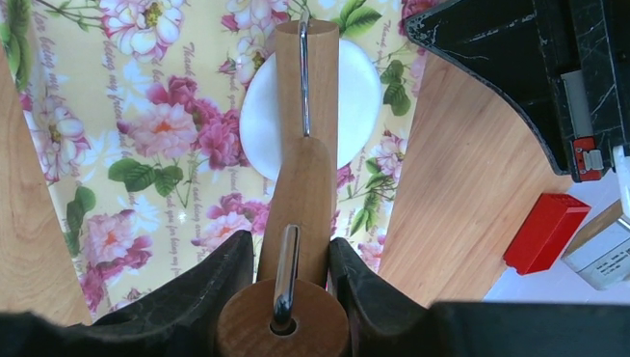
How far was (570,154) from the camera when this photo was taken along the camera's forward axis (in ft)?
0.61

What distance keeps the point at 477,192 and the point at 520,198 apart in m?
0.09

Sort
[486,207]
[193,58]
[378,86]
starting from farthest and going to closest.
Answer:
[486,207] → [378,86] → [193,58]

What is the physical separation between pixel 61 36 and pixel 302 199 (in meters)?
0.12

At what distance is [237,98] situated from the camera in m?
0.22

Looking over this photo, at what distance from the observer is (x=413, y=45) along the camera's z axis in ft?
0.87

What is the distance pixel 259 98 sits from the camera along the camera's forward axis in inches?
8.82

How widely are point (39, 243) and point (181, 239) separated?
2.88 inches

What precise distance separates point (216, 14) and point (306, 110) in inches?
2.43

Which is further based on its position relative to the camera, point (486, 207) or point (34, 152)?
point (486, 207)

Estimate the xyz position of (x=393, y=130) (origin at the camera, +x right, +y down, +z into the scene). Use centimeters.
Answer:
(5.5, -3.4, 29.6)

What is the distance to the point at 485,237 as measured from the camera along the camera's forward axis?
1.538 feet

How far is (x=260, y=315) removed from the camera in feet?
0.28

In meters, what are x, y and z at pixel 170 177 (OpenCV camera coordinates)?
(-0.078, -0.001, 0.222)

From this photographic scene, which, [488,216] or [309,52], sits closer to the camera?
[309,52]

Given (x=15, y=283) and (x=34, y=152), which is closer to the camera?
(x=34, y=152)

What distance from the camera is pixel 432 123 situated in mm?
318

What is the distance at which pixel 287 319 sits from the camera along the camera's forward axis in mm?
83

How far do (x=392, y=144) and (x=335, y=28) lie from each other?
13.0 centimetres

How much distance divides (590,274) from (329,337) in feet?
0.58

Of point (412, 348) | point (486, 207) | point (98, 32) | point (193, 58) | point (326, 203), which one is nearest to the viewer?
point (412, 348)

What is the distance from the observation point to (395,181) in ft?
1.07

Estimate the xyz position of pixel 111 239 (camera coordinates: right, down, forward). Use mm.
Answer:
(-112, 34, 222)
